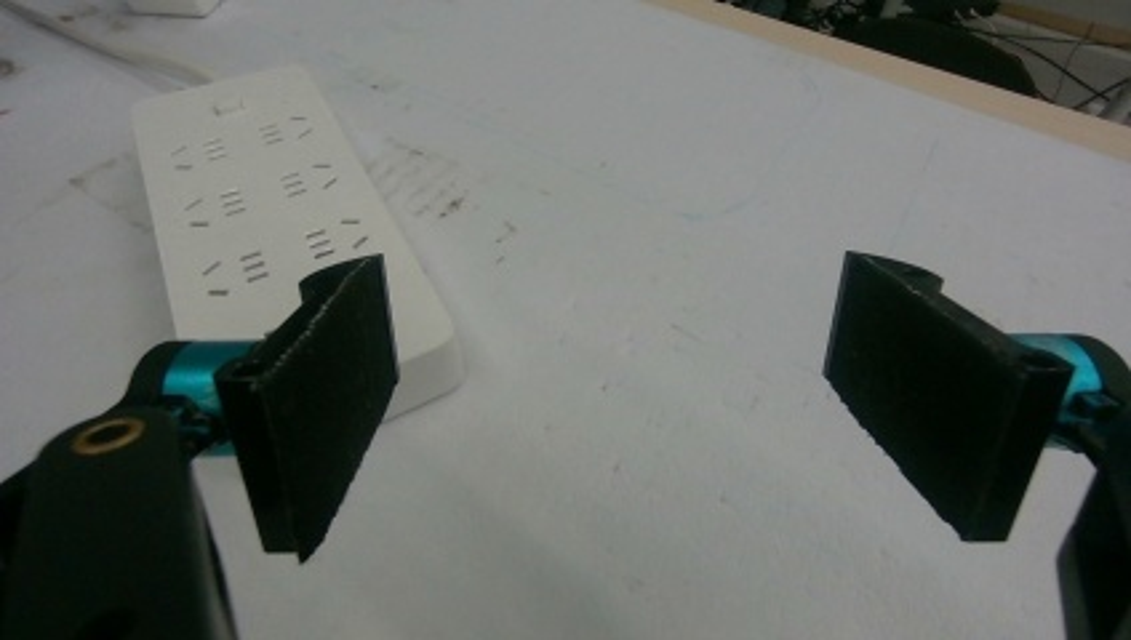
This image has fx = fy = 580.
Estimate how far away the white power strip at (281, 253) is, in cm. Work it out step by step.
True size: about 8.9 cm
Endpoints: (173, 317), (378, 198)
Apparent size = sqrt((378 - 173)^2 + (317 - 198)^2) = 237 px
Distance from the camera = focal length * true size / apparent size = 580 * 8.9 / 237 = 21.8 cm
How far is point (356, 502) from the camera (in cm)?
19.5
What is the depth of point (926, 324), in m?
0.083
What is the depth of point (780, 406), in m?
0.223
